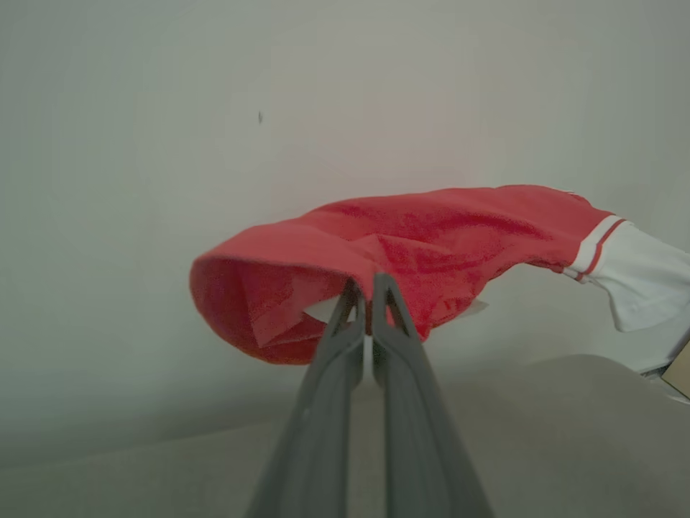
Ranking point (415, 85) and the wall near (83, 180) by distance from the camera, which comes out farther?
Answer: point (415, 85)
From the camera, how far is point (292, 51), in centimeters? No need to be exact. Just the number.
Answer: 29
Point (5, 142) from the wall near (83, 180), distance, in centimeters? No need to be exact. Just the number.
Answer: 5
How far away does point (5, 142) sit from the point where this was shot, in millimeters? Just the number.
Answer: 241
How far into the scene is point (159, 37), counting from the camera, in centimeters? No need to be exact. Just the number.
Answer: 25
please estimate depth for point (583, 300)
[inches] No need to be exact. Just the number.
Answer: 23
